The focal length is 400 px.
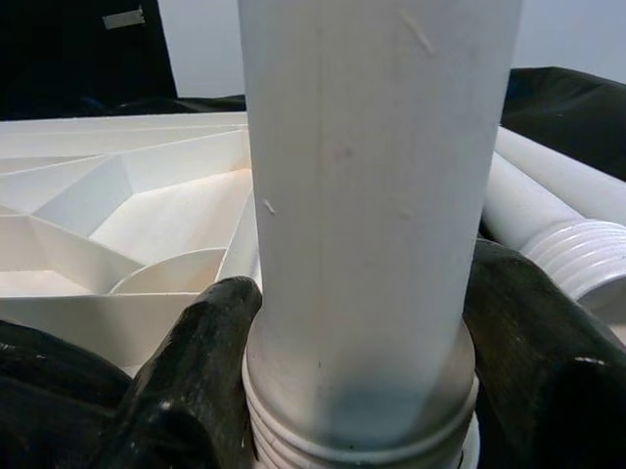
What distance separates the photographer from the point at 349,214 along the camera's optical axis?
54mm

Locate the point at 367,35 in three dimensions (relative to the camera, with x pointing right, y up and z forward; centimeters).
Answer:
(0.6, 2.4, 4.8)

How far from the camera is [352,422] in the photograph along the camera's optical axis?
0.064 metres

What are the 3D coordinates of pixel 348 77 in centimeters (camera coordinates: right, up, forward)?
(0.4, 1.9, 5.0)

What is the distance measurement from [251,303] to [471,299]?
4.2cm

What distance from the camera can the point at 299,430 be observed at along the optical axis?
6.6 cm

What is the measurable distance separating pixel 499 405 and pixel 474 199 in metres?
0.032

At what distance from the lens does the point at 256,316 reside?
0.240ft

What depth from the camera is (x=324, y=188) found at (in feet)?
0.176

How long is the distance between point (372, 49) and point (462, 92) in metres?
0.013

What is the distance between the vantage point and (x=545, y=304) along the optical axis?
0.202 ft

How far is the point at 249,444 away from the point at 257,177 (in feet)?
0.158

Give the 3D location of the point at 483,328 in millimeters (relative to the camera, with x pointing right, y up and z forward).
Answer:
(28, -16, 65)

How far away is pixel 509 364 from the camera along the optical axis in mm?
59

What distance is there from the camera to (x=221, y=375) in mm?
63

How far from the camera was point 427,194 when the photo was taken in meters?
0.053
